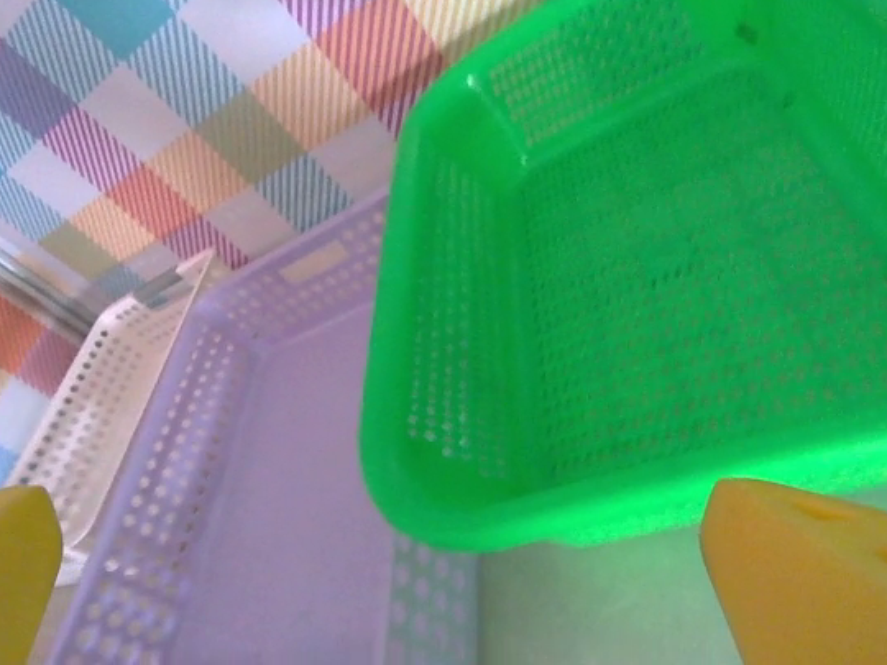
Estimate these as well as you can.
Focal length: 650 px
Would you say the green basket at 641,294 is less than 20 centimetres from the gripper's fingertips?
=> no
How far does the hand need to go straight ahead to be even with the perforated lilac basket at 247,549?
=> about 246 millimetres
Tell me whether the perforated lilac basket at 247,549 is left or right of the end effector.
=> left
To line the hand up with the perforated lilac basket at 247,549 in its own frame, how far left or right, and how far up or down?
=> left 87 millimetres / down 295 millimetres
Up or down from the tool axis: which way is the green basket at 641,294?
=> down
